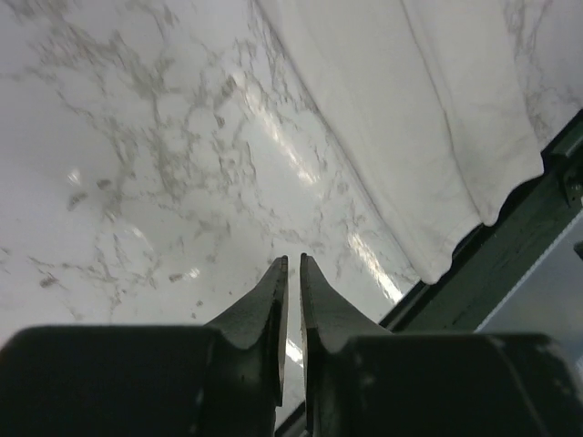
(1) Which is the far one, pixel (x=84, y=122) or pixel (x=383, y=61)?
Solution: Pixel (x=383, y=61).
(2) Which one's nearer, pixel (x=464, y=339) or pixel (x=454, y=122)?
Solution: Pixel (x=464, y=339).
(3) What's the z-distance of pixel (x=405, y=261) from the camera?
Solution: ~400mm.
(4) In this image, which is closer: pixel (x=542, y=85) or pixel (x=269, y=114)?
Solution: Pixel (x=269, y=114).
